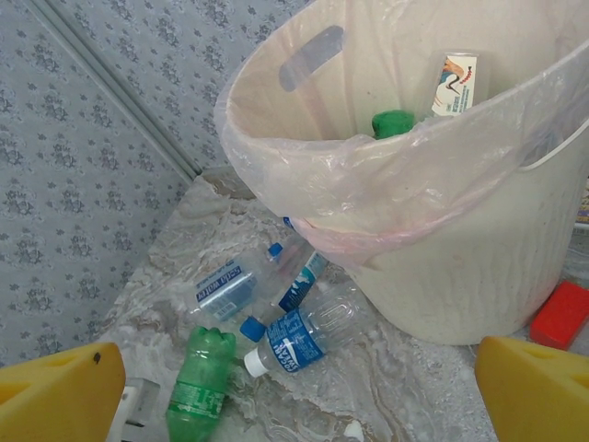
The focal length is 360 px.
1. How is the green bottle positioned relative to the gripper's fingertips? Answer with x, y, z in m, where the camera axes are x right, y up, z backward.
(-0.115, -0.160, -0.326)
